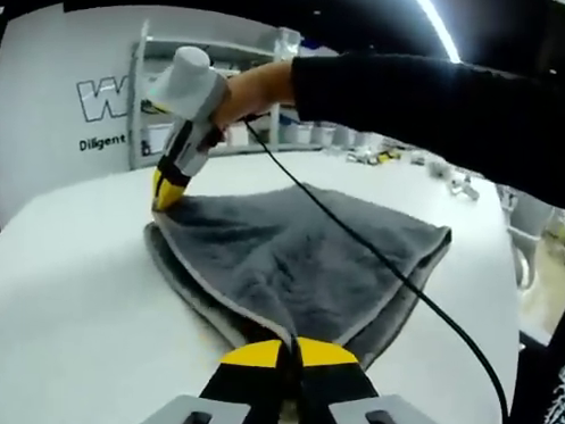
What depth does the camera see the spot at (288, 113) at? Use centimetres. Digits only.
356.6

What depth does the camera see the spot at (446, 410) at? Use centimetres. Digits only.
8.1

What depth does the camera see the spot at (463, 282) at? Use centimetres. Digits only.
21.2

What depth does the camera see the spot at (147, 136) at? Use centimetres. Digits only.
200.9

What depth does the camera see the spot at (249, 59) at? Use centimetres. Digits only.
246.1

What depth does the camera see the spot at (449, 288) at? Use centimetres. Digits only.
20.4

